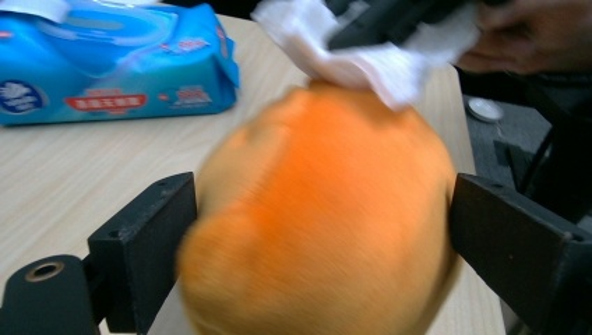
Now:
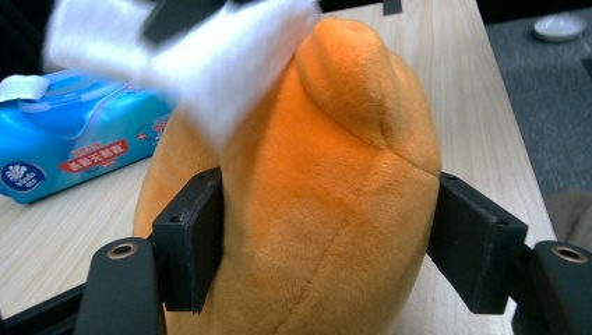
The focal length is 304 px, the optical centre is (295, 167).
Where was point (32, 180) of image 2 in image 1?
[27, 104]
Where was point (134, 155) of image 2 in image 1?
[146, 112]
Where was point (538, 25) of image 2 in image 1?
[472, 103]
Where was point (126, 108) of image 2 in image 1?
[161, 66]
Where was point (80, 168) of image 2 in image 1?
[86, 107]
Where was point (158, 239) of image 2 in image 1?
on the gripper
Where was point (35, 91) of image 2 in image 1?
[60, 15]
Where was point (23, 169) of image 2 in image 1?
[22, 90]
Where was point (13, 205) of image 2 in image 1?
out of view
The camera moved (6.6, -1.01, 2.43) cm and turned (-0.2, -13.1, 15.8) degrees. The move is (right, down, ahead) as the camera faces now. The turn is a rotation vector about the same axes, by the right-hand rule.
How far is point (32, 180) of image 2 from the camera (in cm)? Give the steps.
Same point in image 1: (27, 104)
Lens distortion: small
With the camera's turn undone = (27, 104) rotated by (0.2, 13.1, -15.8) degrees = (125, 168)
Disparity in x = 125 - 32 = 93 px
Pixels from centre = 125 - 295 = -170 px
Depth = (focal length * move right - pixels from centre * move ahead) / disparity = (304 * 6.6 - (-170) * 2.43) / 93 = (2006.4 - (-413.1)) / 93 = 2419.5 / 93 = 26.0 cm
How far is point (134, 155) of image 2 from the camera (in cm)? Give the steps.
Same point in image 1: (146, 112)
Lens distortion: small
With the camera's turn undone = (146, 112) rotated by (0.2, 13.1, -15.8) degrees = (216, 146)
Disparity in x = 216 - 134 = 82 px
Pixels from centre = 216 - 295 = -79 px
Depth = (focal length * move right - pixels from centre * move ahead) / disparity = (304 * 6.6 - (-79) * 2.43) / 82 = (2006.4 - (-191.97)) / 82 = 2198.37 / 82 = 26.8 cm
